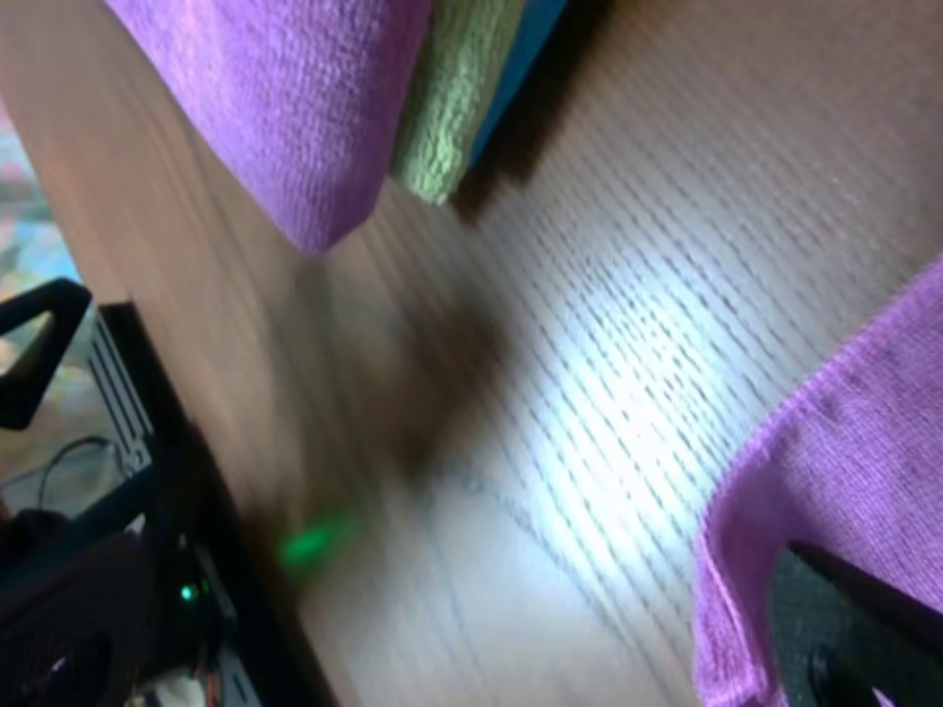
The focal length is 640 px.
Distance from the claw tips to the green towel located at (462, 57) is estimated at 12.6 cm.
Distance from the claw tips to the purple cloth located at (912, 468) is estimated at 10.5 cm.
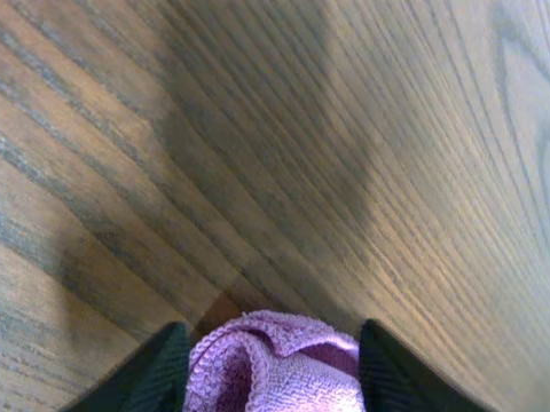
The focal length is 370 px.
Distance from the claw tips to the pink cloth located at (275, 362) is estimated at 1.9 cm.
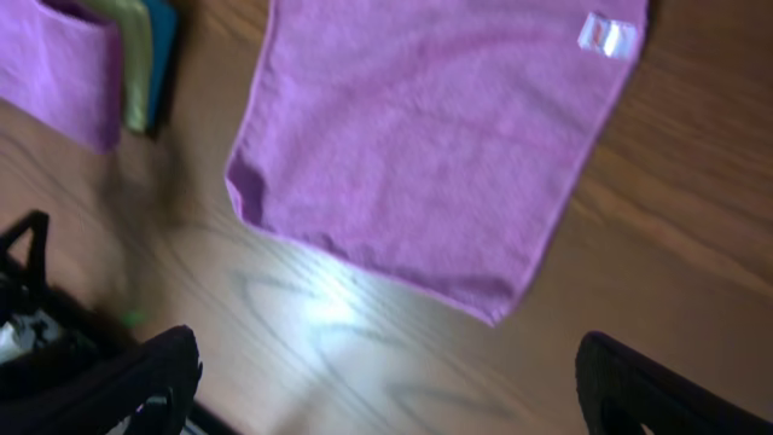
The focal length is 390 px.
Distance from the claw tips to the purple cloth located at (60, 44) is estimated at 39.2 cm.
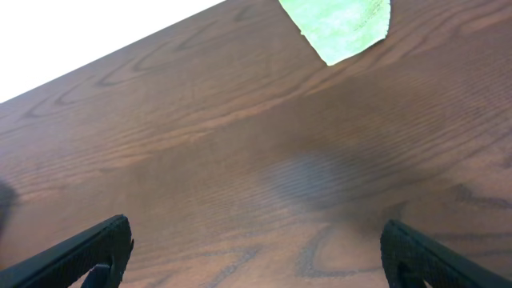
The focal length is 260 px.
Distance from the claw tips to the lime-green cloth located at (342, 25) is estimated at 41.2 cm.
